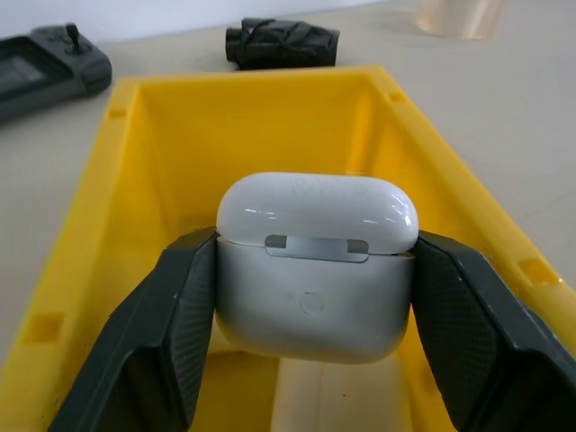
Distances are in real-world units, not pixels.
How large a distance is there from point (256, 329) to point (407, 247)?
0.042 m

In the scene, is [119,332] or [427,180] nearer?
[119,332]

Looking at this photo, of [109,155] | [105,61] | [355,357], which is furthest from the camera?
[105,61]

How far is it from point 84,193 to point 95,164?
13 millimetres

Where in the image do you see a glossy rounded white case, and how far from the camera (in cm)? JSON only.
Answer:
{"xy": [317, 260], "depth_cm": 8.5}

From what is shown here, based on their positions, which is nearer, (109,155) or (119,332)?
(119,332)

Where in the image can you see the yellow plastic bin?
[162,135]

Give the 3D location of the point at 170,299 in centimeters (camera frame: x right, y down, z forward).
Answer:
(-2.1, 1.5, 6.4)

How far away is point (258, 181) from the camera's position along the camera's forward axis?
91 millimetres

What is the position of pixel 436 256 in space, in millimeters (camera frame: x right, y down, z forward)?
(34, 9, 80)

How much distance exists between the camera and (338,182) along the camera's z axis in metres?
0.091

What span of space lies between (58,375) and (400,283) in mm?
77

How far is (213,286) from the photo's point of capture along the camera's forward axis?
0.290 ft

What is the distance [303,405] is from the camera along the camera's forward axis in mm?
111

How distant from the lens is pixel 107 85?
0.297m

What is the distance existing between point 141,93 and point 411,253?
0.399ft

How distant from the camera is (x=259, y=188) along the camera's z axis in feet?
0.294

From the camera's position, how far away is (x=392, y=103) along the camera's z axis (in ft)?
0.485

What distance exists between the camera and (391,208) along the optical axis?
86 millimetres
